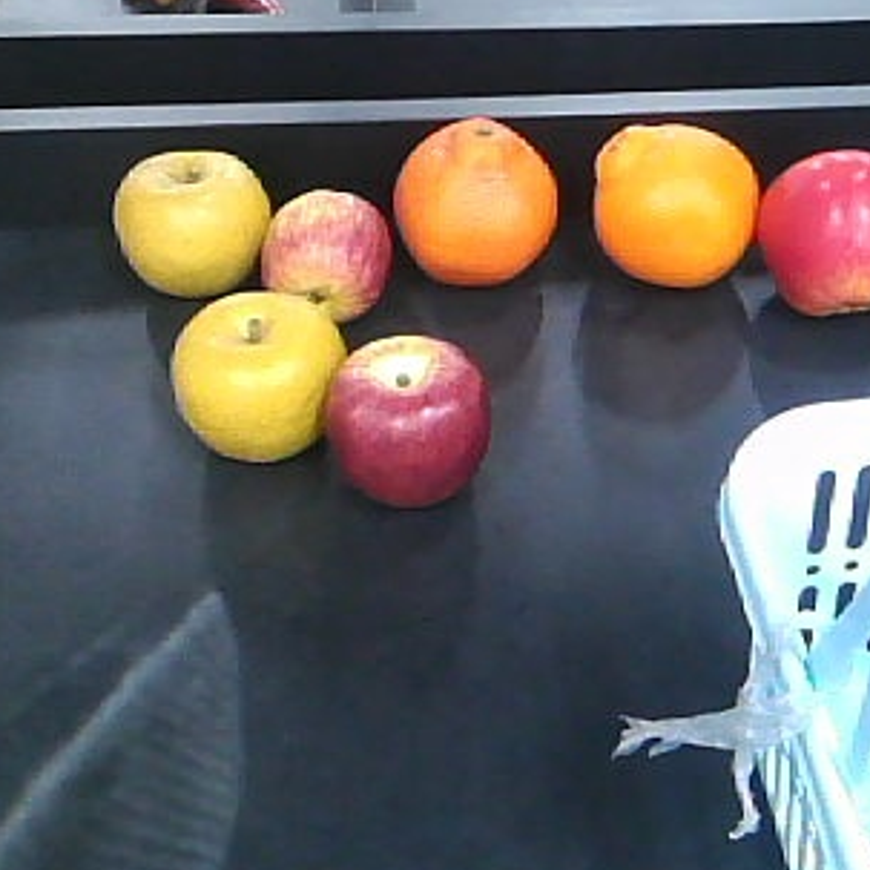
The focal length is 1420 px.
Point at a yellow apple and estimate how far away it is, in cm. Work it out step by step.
Pixel: (193, 211)
Endpoints: (116, 223), (265, 223)
Size in the image = 265 − 116 = 149 px
True size ≈ 7.6 cm
Distance = focal length × true size ÷ size in the image = 1420 × 7.6 ÷ 149 = 72.4 cm
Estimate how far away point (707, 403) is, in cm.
75.2
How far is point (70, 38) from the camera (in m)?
0.866
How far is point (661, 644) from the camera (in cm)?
62.8
